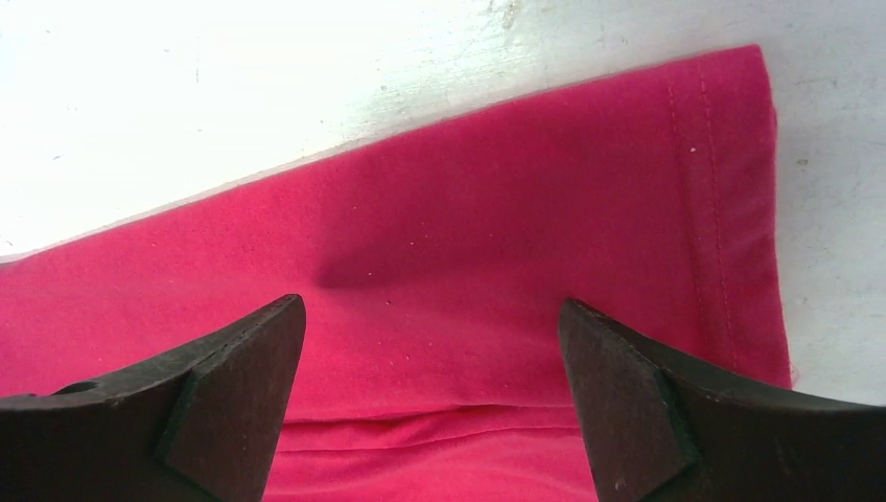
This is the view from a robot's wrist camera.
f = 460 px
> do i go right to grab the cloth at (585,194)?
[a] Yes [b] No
a
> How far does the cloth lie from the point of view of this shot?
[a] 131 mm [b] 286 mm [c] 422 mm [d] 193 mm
a
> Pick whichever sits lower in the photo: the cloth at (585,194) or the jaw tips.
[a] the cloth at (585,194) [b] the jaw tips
b
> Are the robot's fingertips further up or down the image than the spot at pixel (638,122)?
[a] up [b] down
b
